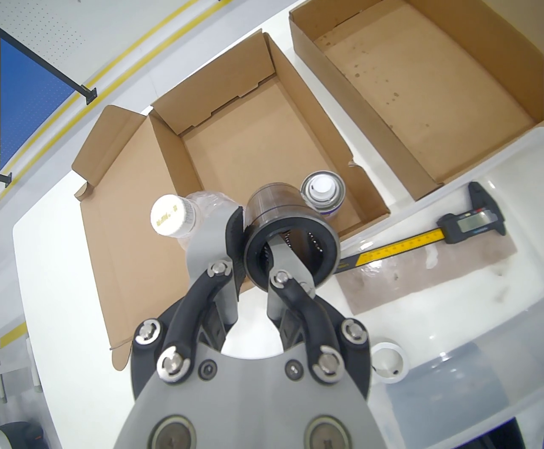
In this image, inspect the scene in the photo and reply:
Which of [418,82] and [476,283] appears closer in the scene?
[476,283]

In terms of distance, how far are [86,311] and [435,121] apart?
2.232ft

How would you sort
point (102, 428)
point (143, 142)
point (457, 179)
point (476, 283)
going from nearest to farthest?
point (457, 179)
point (476, 283)
point (143, 142)
point (102, 428)

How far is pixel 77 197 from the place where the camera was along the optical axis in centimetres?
41.2

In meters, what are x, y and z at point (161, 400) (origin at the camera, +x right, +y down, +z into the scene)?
(-0.026, 0.047, 0.052)

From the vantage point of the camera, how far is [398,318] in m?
0.248

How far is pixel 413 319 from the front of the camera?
0.797ft

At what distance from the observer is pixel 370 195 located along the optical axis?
0.764ft

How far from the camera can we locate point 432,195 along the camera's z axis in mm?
175

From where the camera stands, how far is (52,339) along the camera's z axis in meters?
0.409

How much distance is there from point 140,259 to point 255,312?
0.662ft

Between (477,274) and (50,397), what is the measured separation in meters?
0.822

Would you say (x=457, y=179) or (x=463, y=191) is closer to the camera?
(x=457, y=179)

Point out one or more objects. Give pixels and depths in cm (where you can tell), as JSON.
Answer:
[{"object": "yellow-and-black digital caliper", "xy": [425, 239], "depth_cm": 24.3}, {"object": "clear bottle", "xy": [174, 214]}, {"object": "brown sheet", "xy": [425, 271], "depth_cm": 24.5}, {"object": "linear bearing", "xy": [293, 230]}, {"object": "clear plastic bin", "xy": [459, 375]}, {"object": "white ring", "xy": [387, 357]}]

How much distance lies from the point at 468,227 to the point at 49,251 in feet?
2.520

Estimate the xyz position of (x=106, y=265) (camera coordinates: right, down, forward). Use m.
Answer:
(-0.286, 0.074, 0.375)

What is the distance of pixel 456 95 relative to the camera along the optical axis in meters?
0.260

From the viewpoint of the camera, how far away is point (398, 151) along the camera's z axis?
0.230 meters
